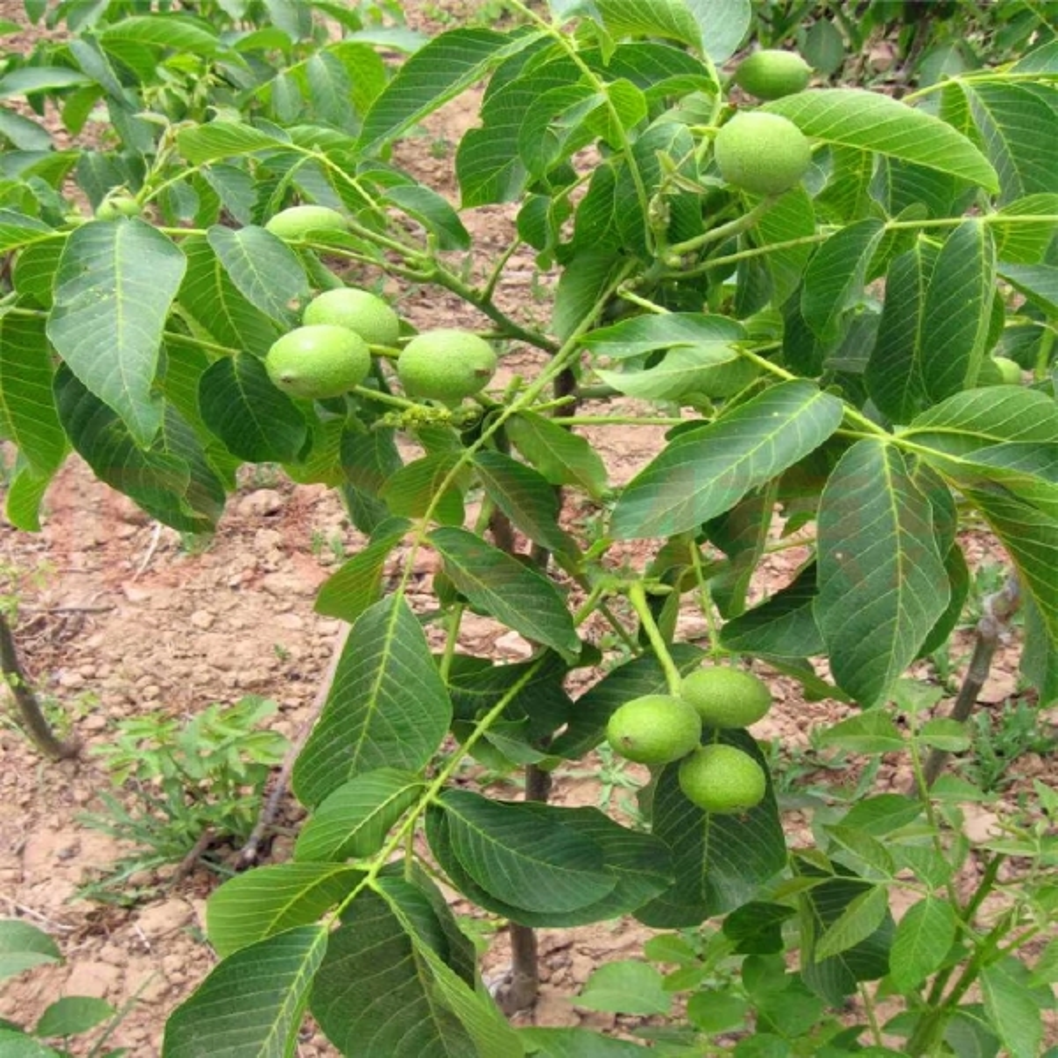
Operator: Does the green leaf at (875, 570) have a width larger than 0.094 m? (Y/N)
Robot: N
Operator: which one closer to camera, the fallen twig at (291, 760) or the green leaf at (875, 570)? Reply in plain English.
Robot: Should be the green leaf.
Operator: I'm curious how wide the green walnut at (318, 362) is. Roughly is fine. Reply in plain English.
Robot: About 0.03 m, judging by the image.
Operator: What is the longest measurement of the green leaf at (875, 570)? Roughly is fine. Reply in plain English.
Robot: Roughly 0.11 m at its longest.
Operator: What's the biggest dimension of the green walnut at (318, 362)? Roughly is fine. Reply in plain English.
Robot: 0.05 m or so.
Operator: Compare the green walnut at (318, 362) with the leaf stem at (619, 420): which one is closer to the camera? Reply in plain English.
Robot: The green walnut is the nearer one.
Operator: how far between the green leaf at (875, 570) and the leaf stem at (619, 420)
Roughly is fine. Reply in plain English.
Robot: About 0.21 m.
